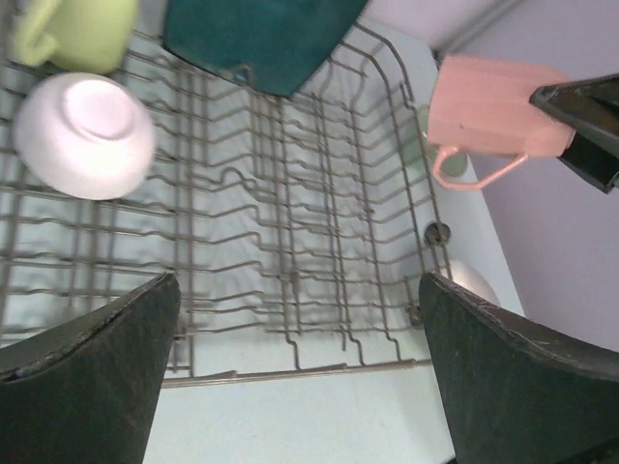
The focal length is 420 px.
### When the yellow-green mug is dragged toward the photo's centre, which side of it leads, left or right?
Right

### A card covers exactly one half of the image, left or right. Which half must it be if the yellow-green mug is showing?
Right

